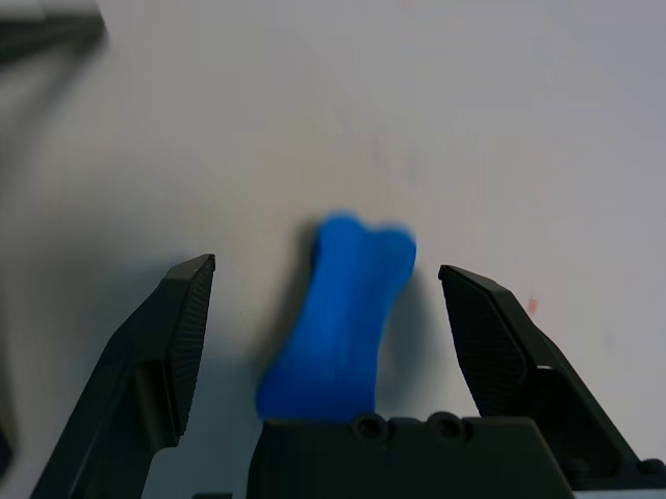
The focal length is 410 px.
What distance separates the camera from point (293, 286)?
0.169 meters

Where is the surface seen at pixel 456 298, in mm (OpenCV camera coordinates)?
(40, 16, 127)

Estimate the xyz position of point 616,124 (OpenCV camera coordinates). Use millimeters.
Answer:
(137, -59, 192)

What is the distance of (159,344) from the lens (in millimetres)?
78

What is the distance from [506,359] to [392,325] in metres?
0.076

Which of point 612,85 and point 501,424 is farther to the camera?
point 612,85

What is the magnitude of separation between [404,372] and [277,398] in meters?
0.058

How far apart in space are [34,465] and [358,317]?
132 millimetres

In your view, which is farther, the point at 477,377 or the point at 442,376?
the point at 442,376

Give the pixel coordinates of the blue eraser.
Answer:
[343, 323]

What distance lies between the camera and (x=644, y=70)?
0.649 ft

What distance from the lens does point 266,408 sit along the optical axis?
13.5 cm

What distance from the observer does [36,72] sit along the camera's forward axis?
17.4cm

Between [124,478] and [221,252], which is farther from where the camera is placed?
[221,252]

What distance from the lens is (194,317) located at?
0.098 m

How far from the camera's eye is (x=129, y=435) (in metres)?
0.072

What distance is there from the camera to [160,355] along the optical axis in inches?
2.99

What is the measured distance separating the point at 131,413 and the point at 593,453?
3.39 inches
